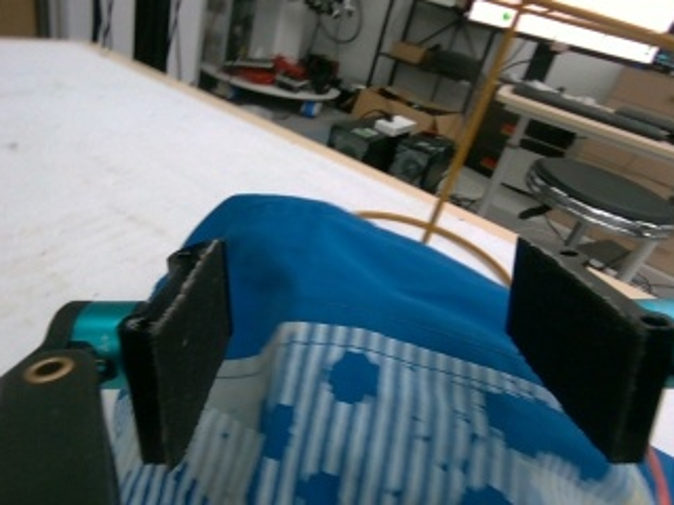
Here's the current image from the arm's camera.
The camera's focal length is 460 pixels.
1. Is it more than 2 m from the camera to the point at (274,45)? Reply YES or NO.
YES.
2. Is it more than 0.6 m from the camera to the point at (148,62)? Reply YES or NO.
YES.
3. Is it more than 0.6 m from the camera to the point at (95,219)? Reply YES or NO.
NO.
